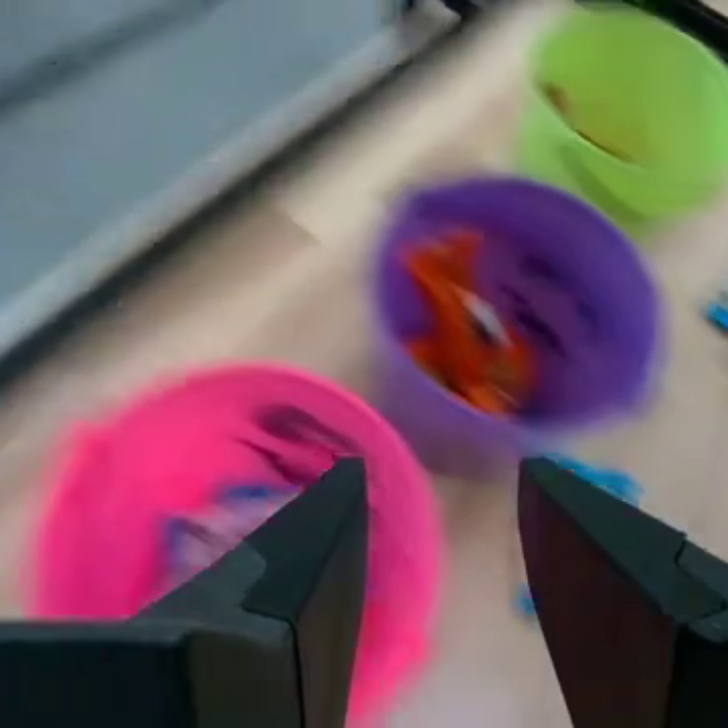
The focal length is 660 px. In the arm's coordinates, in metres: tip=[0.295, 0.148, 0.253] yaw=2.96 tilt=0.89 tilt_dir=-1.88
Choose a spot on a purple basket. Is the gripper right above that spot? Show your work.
Purple basket: at (563, 274)
Spot straight below the gripper: (328, 664)
Error right in the image ≈ 0.119 m
Error up in the image ≈ 0.199 m
Image right, in the arm's axes = (cos(yaw), sin(yaw)) = (cos(2.96), sin(2.96)) = (-0.984, 0.181)
Image up, in the arm's axes = (-sin(yaw), cos(yaw)) = (-0.181, -0.984)
Move = error right · image right + error up · image up = 0.119 · (-0.984, 0.181) + 0.199 · (-0.181, -0.984) = (-0.153, -0.174) m
Goal = tip + move = (0.295, 0.148) + (-0.153, -0.174) = (0.142, -0.026) m
Distance to move = √((-0.153)² + (-0.174)²) = 0.232 m
Lined up (within 0.02 m)? 0.232 ≥ 0.02, so no
